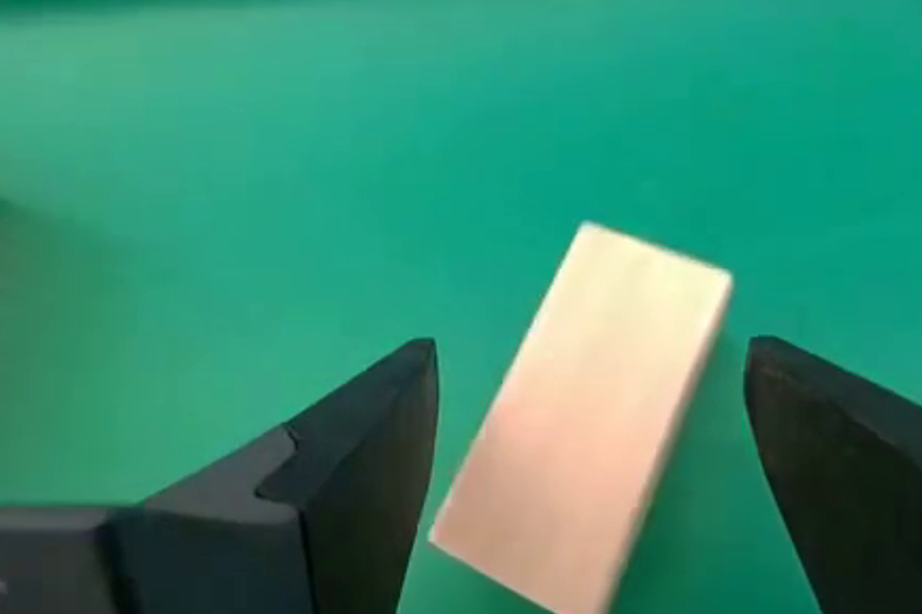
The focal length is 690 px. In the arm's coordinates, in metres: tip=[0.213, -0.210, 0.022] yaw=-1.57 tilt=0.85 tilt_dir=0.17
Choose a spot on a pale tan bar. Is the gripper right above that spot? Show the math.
Pale tan bar: at (584, 423)
Spot straight below the gripper: (589, 362)
Gap right in the picture ≈ -0.001 m
Gap up in the picture ≈ -0.009 m
Picture right, in the arm's axes = (cos(yaw), sin(yaw)) = (cos(-1.57), sin(-1.57)) = (0.001, -1.000)
Picture up, in the arm's axes = (-sin(yaw), cos(yaw)) = (1.000, 0.001)
Move = gap right × picture right + gap up × picture up = -0.001 × (0.001, -1.000) + (-0.009) × (1.000, 0.001) = (-0.009, 0.001) m
Goal = tip + move = (0.213, -0.210) + (-0.009, 0.001) = (0.204, -0.209) m
Distance to move = √((-0.009)² + 0.001²) = 0.009 m
Lined up (within 0.02 m)? 0.009 < 0.02, so yes
